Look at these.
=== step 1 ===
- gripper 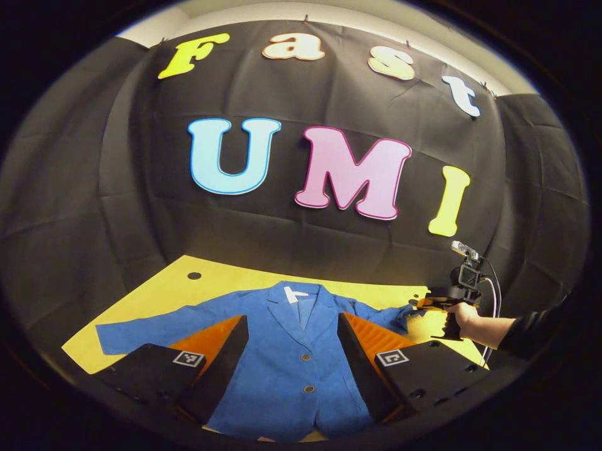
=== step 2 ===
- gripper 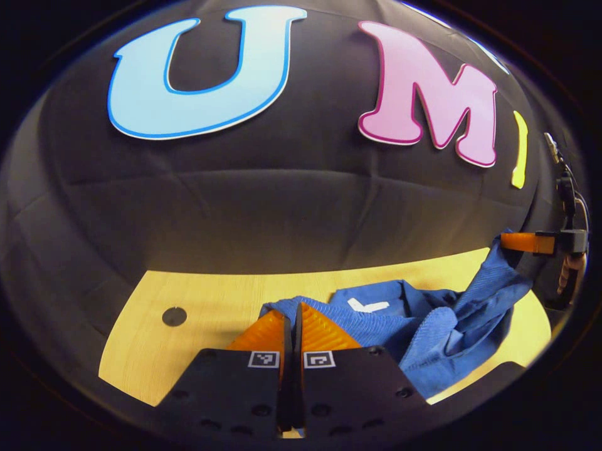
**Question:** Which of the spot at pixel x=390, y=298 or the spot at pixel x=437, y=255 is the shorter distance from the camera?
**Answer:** the spot at pixel x=390, y=298

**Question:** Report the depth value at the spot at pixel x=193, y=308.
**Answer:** ~0.317 m

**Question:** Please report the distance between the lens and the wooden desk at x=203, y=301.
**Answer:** ~0.340 m

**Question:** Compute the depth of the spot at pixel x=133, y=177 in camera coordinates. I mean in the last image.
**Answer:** ~0.248 m

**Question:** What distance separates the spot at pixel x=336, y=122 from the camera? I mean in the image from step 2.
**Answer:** ~0.256 m

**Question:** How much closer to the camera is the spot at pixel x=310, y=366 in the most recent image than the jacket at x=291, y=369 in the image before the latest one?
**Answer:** 0.259 m

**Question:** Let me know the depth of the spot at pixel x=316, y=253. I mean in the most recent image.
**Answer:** ~0.406 m

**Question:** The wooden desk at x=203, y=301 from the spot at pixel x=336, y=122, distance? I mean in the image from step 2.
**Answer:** ~0.430 m

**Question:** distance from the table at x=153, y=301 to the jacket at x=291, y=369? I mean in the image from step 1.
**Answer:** ~0.462 m

